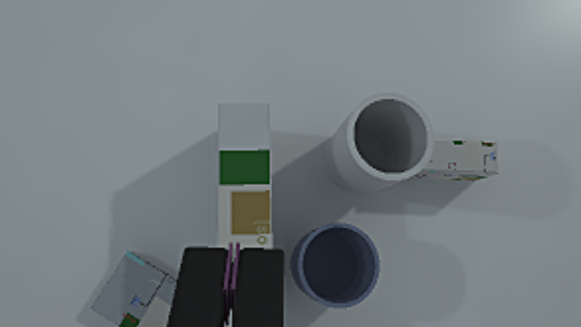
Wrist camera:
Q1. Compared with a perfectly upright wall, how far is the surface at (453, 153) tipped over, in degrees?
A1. 90°.

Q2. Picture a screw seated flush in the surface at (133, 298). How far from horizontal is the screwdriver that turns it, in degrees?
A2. 90°.

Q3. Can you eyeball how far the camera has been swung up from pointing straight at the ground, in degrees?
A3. 12°.

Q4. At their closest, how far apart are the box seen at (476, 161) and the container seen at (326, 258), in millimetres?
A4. 55 mm.

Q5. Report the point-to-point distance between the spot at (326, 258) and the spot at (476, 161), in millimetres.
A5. 115 mm.

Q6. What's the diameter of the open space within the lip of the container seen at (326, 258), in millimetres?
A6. 42 mm.

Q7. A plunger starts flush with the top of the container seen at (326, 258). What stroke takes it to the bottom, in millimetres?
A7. 41 mm.

